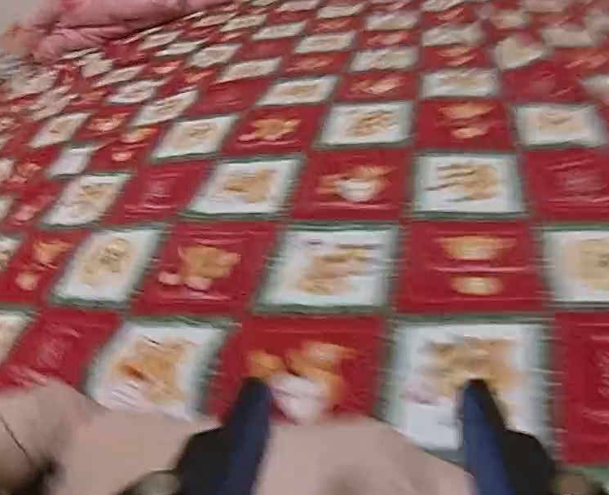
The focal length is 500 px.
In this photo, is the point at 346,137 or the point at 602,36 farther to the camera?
the point at 602,36

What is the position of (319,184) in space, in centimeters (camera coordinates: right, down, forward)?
(1.1, -4.9, 39.0)

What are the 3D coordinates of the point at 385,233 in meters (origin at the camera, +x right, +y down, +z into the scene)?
(0.054, -0.009, 0.333)

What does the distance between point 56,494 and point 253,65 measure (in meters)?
0.57

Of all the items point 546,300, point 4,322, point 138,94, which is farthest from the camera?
point 138,94

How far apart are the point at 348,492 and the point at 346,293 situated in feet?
0.45

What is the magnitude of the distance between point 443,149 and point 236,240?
185 mm

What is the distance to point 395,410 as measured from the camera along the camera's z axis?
0.23 m

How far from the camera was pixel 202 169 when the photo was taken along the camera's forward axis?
1.451 ft

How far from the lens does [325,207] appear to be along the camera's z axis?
36.6 centimetres

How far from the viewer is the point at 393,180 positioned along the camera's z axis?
377mm

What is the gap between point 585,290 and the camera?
0.849 feet

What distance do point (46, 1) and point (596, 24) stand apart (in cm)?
121.0

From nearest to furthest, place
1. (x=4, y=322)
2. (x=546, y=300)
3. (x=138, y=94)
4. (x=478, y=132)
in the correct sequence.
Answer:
1. (x=546, y=300)
2. (x=4, y=322)
3. (x=478, y=132)
4. (x=138, y=94)

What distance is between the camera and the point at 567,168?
1.156 ft

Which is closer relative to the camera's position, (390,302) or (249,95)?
(390,302)

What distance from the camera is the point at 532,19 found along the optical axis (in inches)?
25.06

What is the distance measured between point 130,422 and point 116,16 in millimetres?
1003

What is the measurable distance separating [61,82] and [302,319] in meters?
0.80

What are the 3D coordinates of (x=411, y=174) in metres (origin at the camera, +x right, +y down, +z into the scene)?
(0.082, -0.057, 0.380)

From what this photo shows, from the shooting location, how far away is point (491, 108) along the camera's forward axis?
439mm

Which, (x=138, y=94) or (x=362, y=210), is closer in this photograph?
(x=362, y=210)

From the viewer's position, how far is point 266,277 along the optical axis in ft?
1.06
